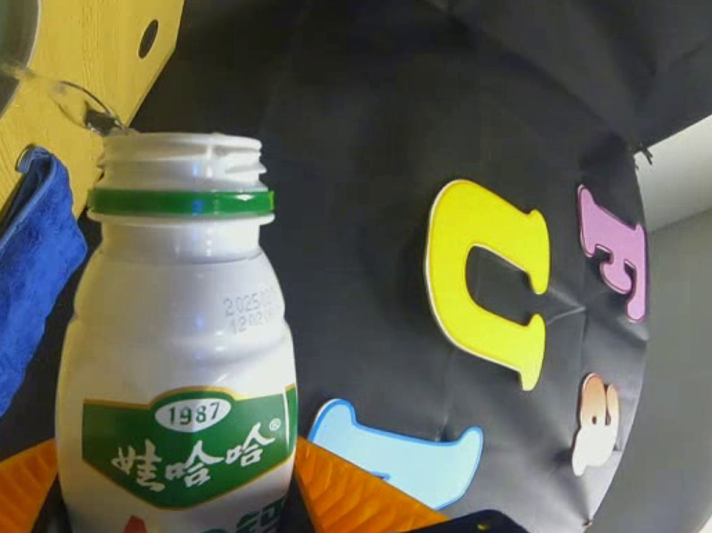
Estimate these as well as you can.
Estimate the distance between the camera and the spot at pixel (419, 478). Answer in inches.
20.2 inches
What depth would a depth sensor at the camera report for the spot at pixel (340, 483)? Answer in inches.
4.1 inches
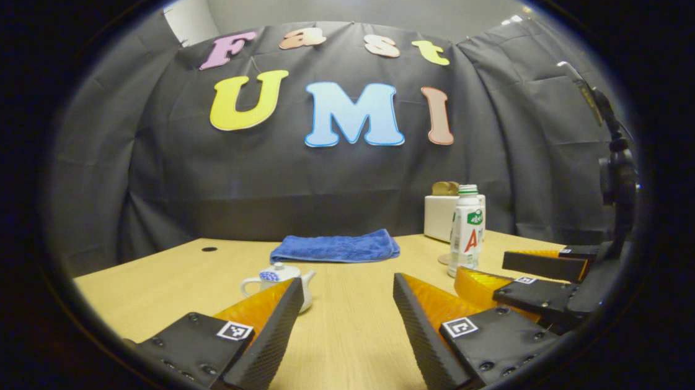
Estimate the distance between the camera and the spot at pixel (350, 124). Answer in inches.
27.8 inches
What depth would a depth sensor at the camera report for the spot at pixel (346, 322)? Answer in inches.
9.1 inches
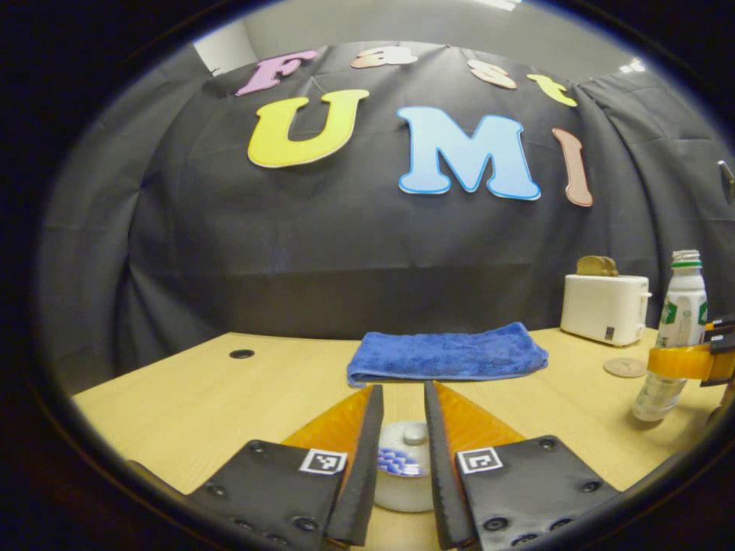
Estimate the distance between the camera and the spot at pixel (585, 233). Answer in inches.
19.2 inches
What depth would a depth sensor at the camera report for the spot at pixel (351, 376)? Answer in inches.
14.3 inches
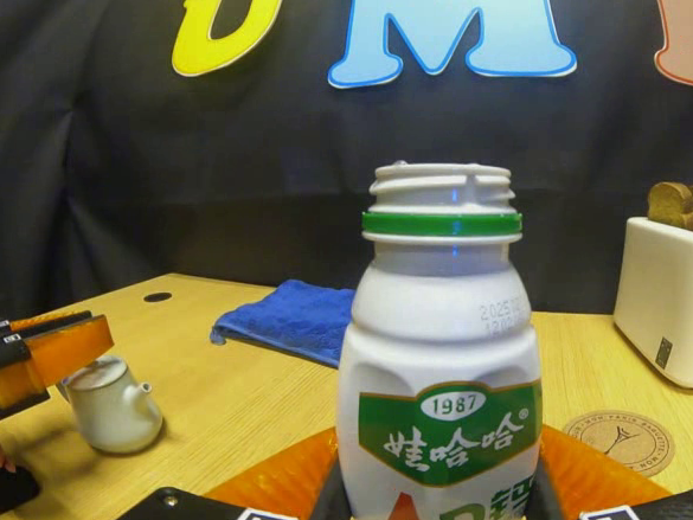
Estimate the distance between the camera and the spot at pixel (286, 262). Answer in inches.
24.5 inches
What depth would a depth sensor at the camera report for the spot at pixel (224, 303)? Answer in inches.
23.6 inches
